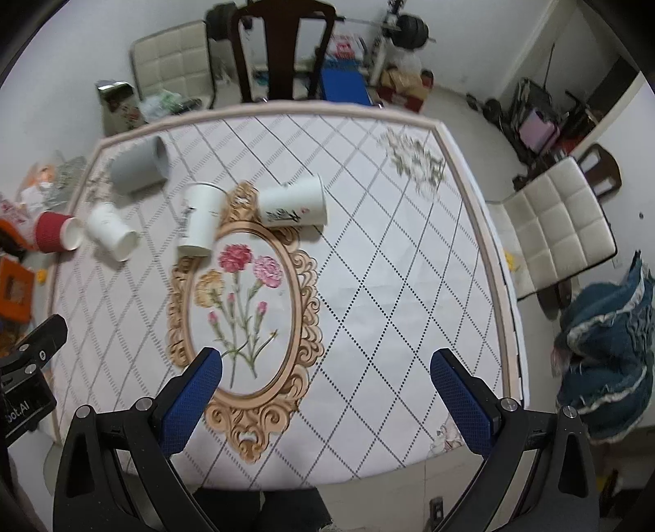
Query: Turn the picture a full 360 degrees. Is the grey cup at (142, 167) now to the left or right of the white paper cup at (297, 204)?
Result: left
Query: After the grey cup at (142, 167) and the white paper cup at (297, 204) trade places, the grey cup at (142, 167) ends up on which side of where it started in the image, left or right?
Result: right
